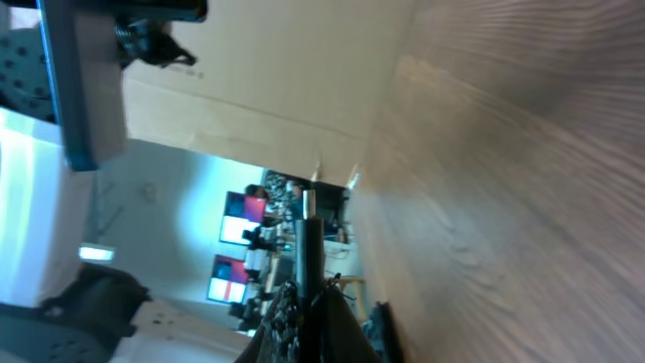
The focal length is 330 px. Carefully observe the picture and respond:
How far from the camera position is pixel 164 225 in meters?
3.857

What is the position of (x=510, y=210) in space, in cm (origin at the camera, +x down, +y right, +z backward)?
(3.0, 19.2, -32.7)

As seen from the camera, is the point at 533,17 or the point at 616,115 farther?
the point at 533,17

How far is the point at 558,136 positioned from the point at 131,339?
45.1 cm

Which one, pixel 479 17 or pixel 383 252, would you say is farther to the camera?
pixel 383 252

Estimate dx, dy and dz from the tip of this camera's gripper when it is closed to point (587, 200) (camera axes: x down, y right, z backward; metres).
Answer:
(-0.019, 0.210, -0.159)

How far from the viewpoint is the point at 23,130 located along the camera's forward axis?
0.796 ft

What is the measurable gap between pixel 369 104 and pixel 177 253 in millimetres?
3723

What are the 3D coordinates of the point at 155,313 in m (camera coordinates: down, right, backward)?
(0.147, -0.181, -0.358)

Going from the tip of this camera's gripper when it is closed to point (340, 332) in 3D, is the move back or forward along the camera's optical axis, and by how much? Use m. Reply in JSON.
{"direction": "back", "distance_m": 0.031}

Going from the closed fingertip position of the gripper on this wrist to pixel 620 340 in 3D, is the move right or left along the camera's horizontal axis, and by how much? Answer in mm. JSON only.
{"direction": "right", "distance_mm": 197}

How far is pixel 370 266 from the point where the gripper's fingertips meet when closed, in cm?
58.1

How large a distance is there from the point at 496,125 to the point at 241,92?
0.668 m

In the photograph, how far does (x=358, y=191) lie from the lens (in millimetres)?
861

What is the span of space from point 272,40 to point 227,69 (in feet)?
0.455

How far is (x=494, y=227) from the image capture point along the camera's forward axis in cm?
34.4

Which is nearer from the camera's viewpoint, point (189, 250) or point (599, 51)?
point (599, 51)

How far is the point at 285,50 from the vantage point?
821 mm

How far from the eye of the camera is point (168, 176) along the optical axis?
147.25 inches

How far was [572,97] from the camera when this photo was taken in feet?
0.941

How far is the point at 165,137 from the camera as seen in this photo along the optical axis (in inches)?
36.50

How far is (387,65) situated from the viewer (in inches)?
33.38

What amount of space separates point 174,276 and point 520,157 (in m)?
4.330

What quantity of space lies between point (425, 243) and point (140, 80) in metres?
0.793

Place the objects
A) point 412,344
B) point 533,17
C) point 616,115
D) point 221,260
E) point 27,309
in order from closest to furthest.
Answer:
point 616,115 < point 27,309 < point 533,17 < point 412,344 < point 221,260

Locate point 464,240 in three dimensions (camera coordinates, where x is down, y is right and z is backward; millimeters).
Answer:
(72, 172, -389)

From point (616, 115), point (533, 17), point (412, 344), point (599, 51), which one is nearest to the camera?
point (616, 115)
